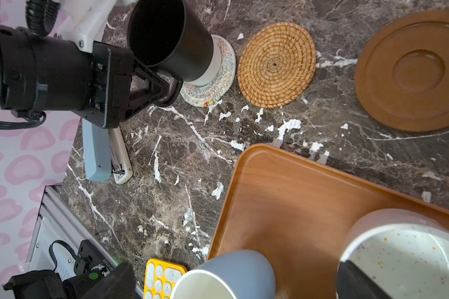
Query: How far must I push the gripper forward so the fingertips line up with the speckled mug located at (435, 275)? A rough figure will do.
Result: 0.07 metres
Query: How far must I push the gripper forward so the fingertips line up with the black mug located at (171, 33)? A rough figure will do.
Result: 0.29 metres
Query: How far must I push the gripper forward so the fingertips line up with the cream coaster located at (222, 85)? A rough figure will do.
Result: 0.27 metres
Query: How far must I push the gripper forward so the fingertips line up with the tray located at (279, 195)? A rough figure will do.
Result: 0.16 metres
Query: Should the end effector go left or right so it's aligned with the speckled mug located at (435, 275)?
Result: Right
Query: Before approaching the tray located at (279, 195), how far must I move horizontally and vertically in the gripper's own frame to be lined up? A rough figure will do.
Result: Right: 0.06 metres and down: 0.09 metres
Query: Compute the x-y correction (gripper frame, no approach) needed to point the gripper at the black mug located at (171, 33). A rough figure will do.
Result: Left: 0.09 metres and up: 0.08 metres
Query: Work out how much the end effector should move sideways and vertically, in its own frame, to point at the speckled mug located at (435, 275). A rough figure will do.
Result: Right: 0.18 metres and down: 0.09 metres
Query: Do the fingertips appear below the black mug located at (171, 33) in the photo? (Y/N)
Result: Y
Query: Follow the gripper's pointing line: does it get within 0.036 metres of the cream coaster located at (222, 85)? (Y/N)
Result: Y
